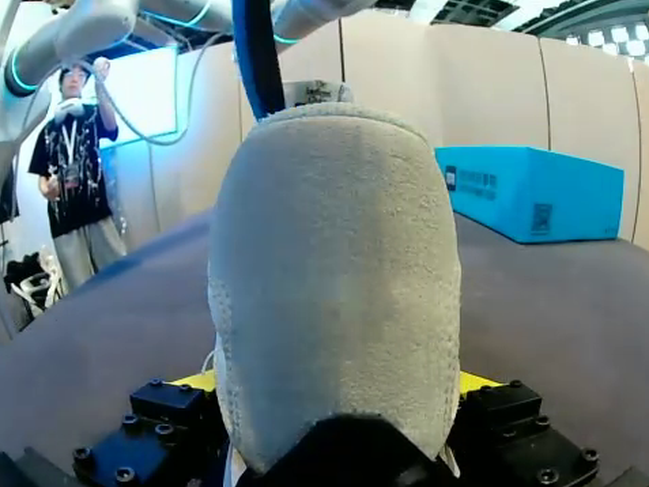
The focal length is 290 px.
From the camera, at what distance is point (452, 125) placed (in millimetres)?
1609

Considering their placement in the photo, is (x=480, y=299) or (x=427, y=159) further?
(x=480, y=299)

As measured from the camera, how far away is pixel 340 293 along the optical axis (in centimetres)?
6.1

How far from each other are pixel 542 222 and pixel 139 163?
2.14m

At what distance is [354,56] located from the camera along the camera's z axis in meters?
1.41

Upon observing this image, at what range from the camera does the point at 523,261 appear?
28.5cm

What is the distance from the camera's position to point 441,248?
67mm

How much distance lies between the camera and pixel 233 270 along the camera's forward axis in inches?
2.61

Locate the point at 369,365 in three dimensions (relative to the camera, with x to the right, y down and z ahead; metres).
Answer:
(0.010, 0.027, 0.058)

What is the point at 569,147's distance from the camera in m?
1.34

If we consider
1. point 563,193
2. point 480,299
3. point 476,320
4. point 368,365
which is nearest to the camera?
point 368,365

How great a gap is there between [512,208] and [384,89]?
1427 mm

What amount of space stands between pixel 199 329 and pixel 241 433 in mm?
158

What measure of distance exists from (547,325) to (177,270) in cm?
39.8

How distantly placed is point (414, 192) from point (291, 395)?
5.6 centimetres

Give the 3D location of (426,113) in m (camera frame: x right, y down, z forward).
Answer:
(0.628, -0.828, 1.590)

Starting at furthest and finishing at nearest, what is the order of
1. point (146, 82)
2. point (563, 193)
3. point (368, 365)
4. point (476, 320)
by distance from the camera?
point (146, 82)
point (563, 193)
point (476, 320)
point (368, 365)

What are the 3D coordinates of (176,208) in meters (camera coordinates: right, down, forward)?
(-1.017, -0.251, 1.772)

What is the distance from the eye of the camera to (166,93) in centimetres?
152.0

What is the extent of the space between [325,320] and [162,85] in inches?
83.33

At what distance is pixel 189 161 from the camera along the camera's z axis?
171.7cm

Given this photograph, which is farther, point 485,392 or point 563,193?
point 563,193

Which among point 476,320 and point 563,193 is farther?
point 563,193
